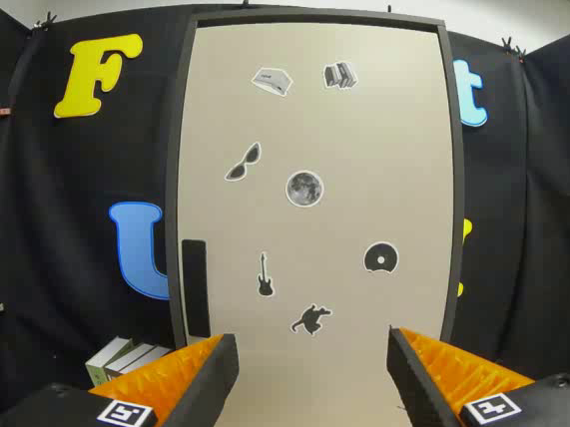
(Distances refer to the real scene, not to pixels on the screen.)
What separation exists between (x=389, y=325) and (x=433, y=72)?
389 mm

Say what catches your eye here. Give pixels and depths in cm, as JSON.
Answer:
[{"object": "dark vertical handle", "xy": [195, 286], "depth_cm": 39.1}, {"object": "tall beige cabinet", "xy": [314, 221], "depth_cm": 38.6}]

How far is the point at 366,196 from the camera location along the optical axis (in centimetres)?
38.0

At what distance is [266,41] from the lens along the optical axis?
37.9 centimetres

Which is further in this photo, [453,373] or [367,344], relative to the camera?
[367,344]

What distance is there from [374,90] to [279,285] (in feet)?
0.998

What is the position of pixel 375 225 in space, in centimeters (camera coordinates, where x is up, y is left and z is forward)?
(-1.8, -10.8, 38.1)

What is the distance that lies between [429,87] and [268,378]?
1.630 ft

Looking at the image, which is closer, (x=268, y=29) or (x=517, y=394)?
(x=517, y=394)

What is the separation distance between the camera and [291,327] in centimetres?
39.0

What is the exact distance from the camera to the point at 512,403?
0.062 metres

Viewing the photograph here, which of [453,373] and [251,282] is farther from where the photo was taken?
[251,282]

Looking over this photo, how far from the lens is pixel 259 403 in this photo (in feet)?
1.301

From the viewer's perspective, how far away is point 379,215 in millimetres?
380

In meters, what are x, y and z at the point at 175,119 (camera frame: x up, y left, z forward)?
(0.137, 0.144, 0.390)

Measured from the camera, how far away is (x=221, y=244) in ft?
1.289

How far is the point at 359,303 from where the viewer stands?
38.5 cm

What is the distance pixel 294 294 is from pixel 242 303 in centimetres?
6.8
